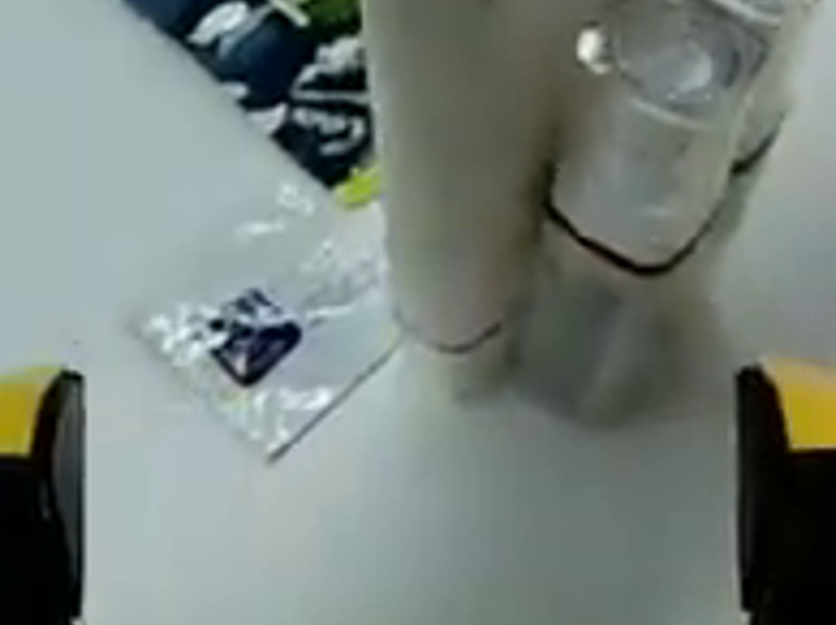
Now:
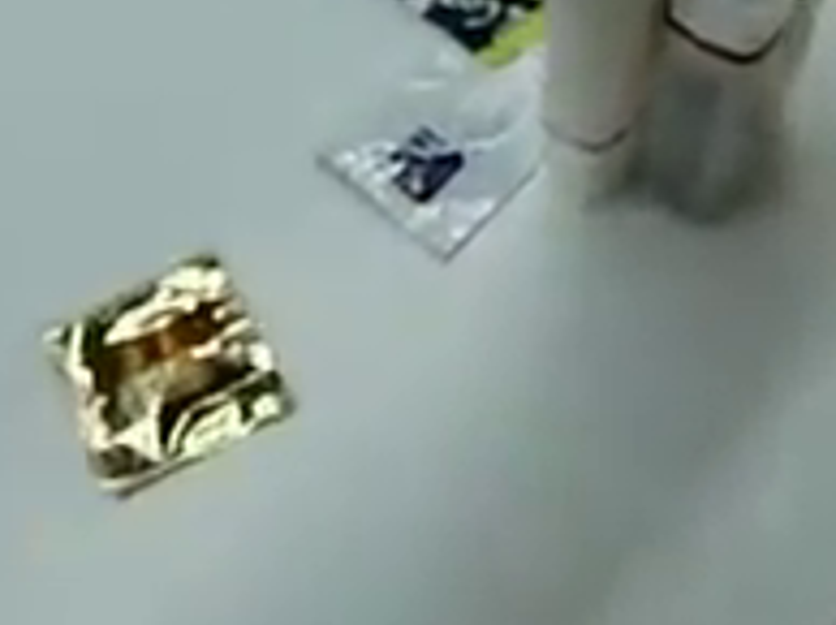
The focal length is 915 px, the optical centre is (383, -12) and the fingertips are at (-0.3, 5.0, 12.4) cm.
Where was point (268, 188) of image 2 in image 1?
[68, 346]
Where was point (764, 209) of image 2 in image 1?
[675, 411]
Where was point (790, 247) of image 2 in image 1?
[709, 448]
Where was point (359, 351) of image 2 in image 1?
[165, 563]
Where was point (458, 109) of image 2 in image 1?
[300, 266]
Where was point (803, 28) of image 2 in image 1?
[734, 211]
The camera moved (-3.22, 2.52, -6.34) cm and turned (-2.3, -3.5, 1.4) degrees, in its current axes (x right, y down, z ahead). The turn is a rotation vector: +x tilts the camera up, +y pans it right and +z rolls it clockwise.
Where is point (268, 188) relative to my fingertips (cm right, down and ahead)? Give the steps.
Match in image 1: (68, 346)
Lens distortion: too large to triangulate
Depth ≈ 30.1 cm
Right of the camera ≈ -3.9 cm
Down from the camera ≈ 6.7 cm
Offset = (right, down, depth) − fingertips = (-3.9, 6.7, 30.1) − (-0.3, 5.0, 12.4) = (-3.6, 1.7, 17.7) cm
Would closing now pinch that exact spot? no
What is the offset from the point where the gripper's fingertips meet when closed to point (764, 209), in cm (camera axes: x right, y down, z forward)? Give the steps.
Match in image 1: (675, 411)
Lens distortion: too large to triangulate
Depth ≈ 27.3 cm
Right of the camera ≈ 12.4 cm
Down from the camera ≈ 7.1 cm
Offset = (right, down, depth) − fingertips = (12.4, 7.1, 27.3) − (-0.3, 5.0, 12.4) = (12.7, 2.1, 14.9) cm
Would closing now pinch that exact spot? no
